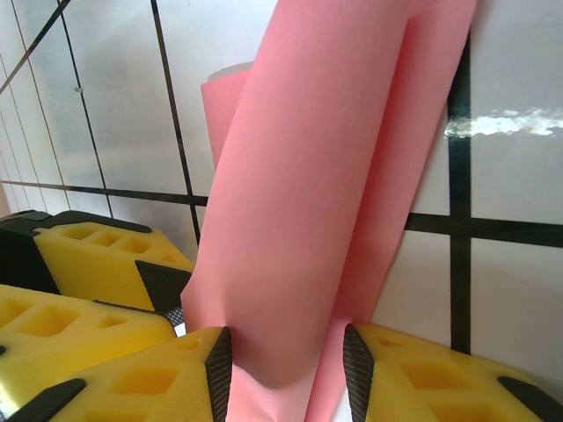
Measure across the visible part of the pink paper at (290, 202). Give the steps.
Actual size ≈ 3.5 cm
Endpoints: (214, 182), (355, 219)
Apparent size = √((355 - 214)² + (219 - 182)²) = 146 px
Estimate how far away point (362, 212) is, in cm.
7.8
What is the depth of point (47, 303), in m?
0.090
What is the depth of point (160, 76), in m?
0.130
